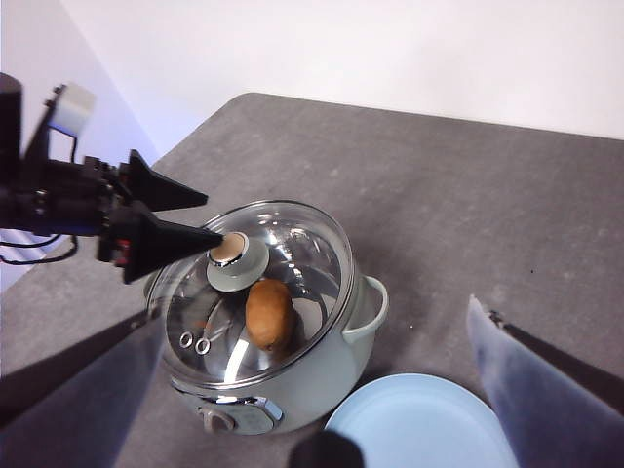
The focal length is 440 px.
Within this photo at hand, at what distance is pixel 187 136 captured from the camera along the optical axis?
103.3cm

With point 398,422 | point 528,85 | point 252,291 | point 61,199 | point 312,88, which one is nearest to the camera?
point 61,199

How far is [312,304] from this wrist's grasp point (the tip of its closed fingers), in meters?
0.461

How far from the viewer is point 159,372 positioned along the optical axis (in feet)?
0.287

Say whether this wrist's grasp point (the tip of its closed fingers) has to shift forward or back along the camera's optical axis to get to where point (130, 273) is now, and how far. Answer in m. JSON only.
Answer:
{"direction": "forward", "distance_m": 0.247}

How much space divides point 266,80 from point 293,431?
80.8 centimetres

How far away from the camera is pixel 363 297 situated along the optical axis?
46.9 cm

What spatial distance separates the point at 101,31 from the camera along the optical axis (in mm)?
1286

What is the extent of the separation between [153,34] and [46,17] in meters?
0.334

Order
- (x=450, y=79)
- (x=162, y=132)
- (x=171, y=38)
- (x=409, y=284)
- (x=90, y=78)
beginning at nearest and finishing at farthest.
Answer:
(x=409, y=284) < (x=450, y=79) < (x=171, y=38) < (x=90, y=78) < (x=162, y=132)

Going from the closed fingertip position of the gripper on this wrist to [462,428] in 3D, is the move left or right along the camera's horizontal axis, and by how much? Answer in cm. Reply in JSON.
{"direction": "right", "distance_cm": 2.7}

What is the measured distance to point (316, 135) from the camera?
0.899 metres

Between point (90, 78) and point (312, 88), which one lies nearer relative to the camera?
point (312, 88)

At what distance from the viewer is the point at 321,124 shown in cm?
92.3

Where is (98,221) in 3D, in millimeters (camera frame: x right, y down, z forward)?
(-184, -9, 367)

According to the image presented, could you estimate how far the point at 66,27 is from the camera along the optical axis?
1.259 m

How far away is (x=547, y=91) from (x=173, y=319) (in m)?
0.642

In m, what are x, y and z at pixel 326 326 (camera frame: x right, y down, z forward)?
(0.006, 0.091, 0.427)

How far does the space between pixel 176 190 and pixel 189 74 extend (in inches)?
33.42

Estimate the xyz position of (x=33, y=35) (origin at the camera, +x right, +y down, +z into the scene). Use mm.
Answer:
(-787, -542, 1205)

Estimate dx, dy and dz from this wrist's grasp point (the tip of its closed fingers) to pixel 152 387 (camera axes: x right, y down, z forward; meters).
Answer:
(-0.031, 0.003, -0.051)

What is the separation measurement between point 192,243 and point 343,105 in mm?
630

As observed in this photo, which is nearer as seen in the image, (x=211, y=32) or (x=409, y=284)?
(x=409, y=284)

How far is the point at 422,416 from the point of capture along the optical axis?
101 millimetres

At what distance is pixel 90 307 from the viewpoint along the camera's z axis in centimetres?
72.8

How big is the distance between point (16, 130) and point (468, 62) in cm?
65.8
